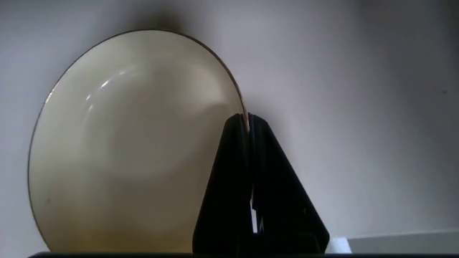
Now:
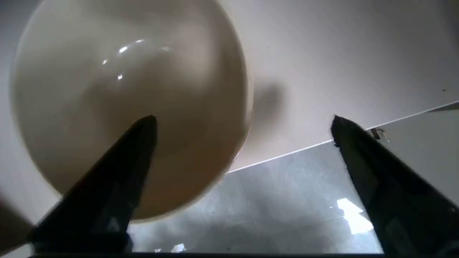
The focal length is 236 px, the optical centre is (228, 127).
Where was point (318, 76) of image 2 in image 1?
[331, 153]
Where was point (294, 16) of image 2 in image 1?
[315, 79]
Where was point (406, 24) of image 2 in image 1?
[436, 121]
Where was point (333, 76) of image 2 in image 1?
[348, 157]
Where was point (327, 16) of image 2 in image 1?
[351, 90]
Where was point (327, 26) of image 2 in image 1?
[349, 100]
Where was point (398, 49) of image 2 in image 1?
[425, 146]
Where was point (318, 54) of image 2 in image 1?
[334, 128]
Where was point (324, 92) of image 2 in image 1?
[334, 174]
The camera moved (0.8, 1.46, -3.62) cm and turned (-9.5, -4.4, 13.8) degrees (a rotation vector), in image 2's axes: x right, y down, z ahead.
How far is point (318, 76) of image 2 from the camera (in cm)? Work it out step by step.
In image 1: (331, 153)
Lens distortion: small
Corrected for the turn = (331, 153) rotated by (9.5, 4.4, -13.8) degrees = (352, 86)
Disparity in x = 352 - 318 = 34 px
Pixels from centre = 352 - 228 = 124 px
Depth = (focal length × move right - pixels from centre × move ahead) / disparity = (236 × 0.8 - 124 × (-3.62)) / 34 = (188.8 - (-448.88)) / 34 = 637.68 / 34 = 18.8 cm
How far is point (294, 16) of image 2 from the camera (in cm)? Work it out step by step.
In image 1: (315, 79)
Lens distortion: small
Corrected for the turn = (315, 79) rotated by (9.5, 4.4, -13.8) degrees = (321, 11)
Disparity in x = 321 - 294 = 27 px
Pixels from centre = 321 - 228 = 93 px
Depth = (focal length × move right - pixels from centre × move ahead) / disparity = (236 × 0.8 - 93 × (-3.62)) / 27 = (188.8 - (-336.66)) / 27 = 525.46 / 27 = 19.5 cm
